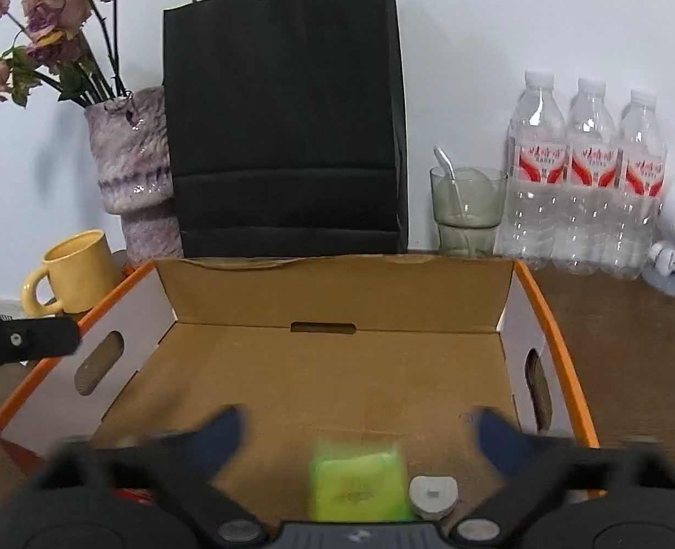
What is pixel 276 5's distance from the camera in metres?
0.327

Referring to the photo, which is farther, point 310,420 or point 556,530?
point 310,420

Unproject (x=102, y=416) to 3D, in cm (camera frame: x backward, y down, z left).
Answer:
(-26.9, 10.7, 18.9)

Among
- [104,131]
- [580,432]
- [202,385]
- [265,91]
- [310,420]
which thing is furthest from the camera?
[104,131]

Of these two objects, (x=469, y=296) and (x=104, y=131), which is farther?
(x=104, y=131)

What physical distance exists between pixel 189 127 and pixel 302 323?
0.800 ft

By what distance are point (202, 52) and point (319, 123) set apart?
0.154 meters

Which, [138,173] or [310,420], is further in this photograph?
[138,173]

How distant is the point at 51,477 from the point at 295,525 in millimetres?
56

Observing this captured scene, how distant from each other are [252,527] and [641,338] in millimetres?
389

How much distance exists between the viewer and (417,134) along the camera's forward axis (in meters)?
0.451

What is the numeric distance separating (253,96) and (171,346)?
25.1 centimetres

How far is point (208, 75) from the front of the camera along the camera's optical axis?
1.217ft

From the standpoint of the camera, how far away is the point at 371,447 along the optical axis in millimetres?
239

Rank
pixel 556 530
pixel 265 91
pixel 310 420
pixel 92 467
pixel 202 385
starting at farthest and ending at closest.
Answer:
pixel 265 91 > pixel 202 385 > pixel 310 420 > pixel 92 467 > pixel 556 530

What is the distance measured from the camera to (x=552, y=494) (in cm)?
6.0

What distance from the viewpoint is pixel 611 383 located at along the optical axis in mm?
259

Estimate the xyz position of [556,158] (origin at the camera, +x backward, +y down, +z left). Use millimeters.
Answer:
(-367, -126, -224)

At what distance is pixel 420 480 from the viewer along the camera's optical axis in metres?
0.204

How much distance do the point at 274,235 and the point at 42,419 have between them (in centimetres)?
29.0

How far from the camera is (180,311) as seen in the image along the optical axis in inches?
14.92

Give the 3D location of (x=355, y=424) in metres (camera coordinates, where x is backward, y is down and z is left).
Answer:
(-0.257, 0.099, -0.011)

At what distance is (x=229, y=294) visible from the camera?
1.177 ft
